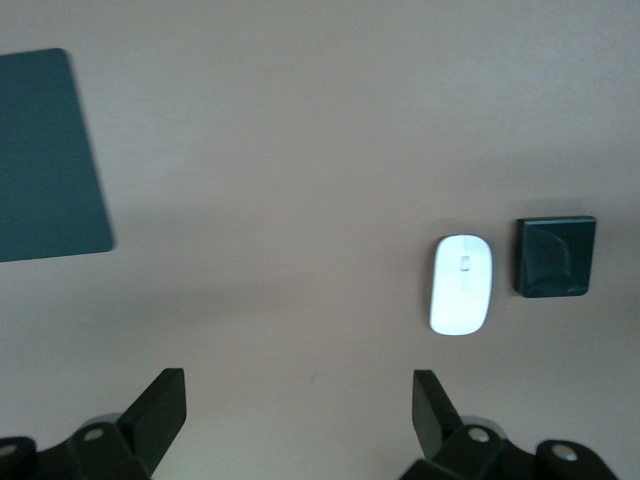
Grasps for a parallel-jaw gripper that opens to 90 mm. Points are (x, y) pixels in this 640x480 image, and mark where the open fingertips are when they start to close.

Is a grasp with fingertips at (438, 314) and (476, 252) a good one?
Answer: No

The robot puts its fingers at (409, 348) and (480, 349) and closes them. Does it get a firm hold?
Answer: No

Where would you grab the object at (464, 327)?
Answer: [[419, 283], [494, 284]]

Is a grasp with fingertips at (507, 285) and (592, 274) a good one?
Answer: Yes

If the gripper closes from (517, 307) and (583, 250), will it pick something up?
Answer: No

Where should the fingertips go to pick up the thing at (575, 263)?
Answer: [[507, 258], [594, 253]]

